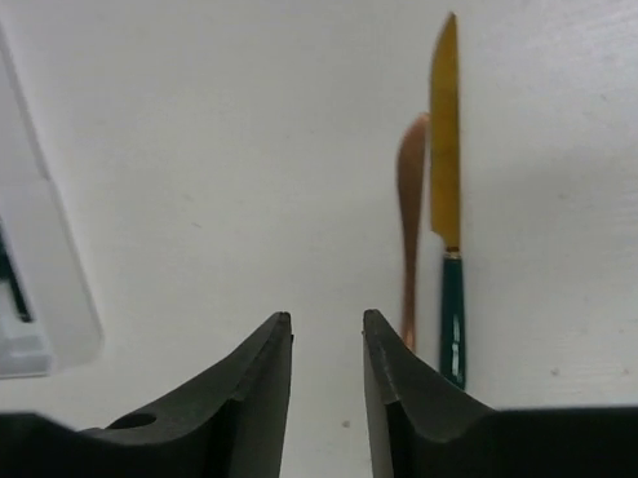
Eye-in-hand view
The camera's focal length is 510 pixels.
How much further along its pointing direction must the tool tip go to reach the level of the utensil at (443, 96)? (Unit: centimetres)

13.9

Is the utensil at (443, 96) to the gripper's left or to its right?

right

